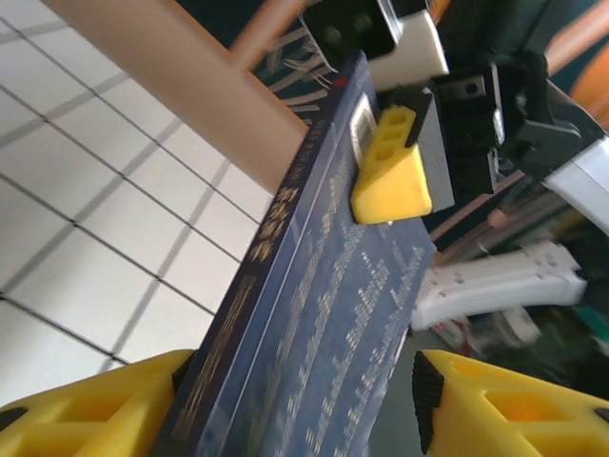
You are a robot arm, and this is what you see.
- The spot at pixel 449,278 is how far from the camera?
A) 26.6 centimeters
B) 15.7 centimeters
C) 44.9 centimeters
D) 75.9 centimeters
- C
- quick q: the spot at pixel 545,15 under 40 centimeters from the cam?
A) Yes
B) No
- A
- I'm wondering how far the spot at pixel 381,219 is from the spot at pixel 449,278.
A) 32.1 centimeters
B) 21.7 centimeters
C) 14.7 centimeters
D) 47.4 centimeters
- A
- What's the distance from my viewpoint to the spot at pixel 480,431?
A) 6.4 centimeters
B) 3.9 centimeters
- A
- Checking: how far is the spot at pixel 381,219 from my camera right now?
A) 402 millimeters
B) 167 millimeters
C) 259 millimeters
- B
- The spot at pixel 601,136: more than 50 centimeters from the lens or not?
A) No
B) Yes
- A
